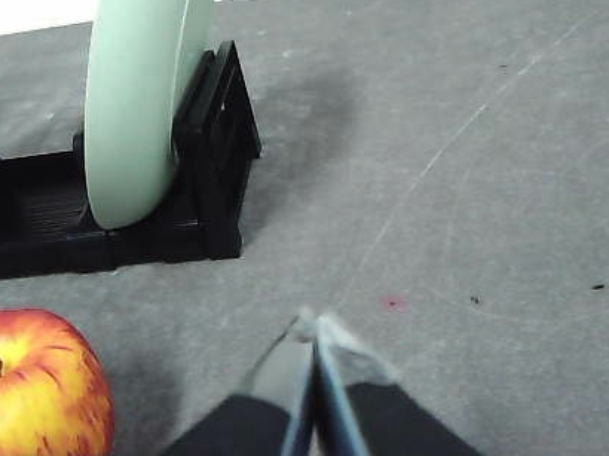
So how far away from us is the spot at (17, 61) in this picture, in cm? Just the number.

69.8

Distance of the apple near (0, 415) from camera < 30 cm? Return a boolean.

True

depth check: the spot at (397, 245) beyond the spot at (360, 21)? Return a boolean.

False

